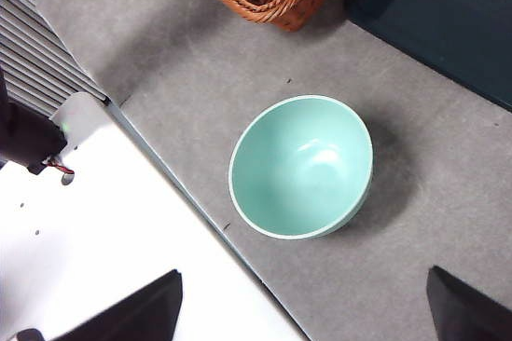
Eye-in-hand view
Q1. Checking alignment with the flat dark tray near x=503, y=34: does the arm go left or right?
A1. Right.

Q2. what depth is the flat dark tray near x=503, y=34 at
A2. About 357 mm.

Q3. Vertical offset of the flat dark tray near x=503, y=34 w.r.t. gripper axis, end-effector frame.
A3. 58 mm up.

